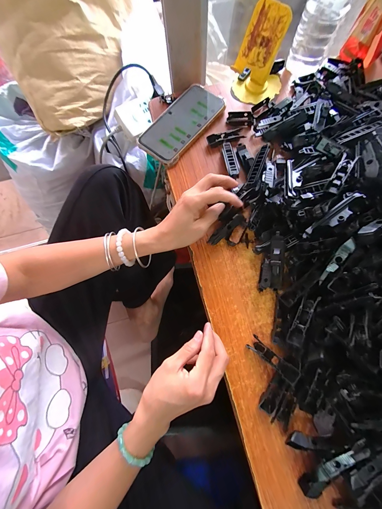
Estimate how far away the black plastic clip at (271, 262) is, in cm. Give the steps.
Edge pixels: (277, 232), (270, 288)
True span ≈ 8.0 cm
Apparent span = √((277 - 270)² + (288 - 232)²) = 56 px
Focal length ≈ 220 px
Distance = focal length × true span / apparent span = 220 × 8.0 / 56 = 31.4 cm
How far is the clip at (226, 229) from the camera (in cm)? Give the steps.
Edge pixels: (209, 244), (244, 216)
True span ≈ 6.7 cm
Apparent span = √((244 - 209)² + (244 - 216)²) = 45 px
Distance = focal length × true span / apparent span = 220 × 6.7 / 45 = 32.8 cm
